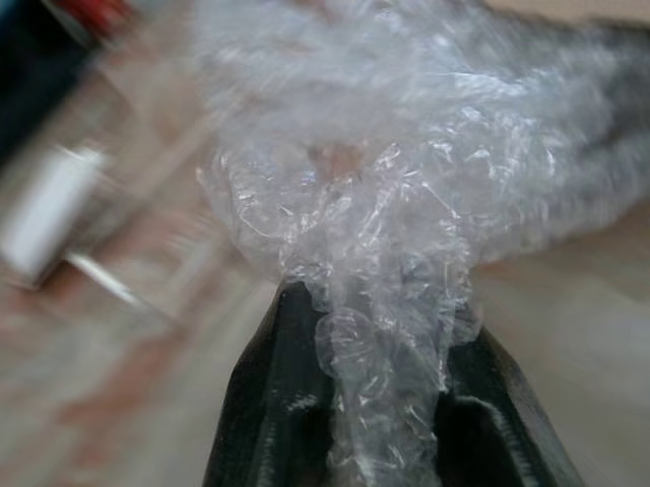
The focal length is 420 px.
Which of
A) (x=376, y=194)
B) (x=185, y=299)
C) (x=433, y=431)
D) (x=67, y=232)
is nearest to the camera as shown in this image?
(x=433, y=431)

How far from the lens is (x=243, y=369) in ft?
0.204

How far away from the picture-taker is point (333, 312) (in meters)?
0.066

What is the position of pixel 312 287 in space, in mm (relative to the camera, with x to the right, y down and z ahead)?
(-3, 8, 70)

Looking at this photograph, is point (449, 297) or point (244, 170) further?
point (244, 170)

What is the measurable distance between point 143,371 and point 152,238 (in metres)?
0.082

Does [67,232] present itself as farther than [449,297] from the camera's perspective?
Yes

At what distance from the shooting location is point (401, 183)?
8.1 centimetres

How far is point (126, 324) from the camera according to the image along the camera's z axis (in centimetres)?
18.9

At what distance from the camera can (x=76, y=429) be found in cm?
16.2

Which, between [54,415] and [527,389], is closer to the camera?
[527,389]

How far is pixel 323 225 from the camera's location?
0.261 feet

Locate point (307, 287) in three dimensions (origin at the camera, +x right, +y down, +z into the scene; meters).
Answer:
(-0.003, 0.008, 0.071)

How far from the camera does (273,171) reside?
0.098 meters

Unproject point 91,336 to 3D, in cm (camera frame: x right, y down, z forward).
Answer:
(-11.1, 4.5, 19.3)

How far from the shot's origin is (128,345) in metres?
0.179

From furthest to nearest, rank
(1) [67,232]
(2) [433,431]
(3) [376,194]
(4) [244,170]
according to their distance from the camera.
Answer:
(1) [67,232] > (4) [244,170] > (3) [376,194] > (2) [433,431]

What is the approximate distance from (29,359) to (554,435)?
231 mm

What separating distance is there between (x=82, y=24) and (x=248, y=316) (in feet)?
3.405

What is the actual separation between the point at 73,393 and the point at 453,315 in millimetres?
177

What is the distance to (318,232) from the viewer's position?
7.9 cm

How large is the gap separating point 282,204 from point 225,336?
0.287 feet
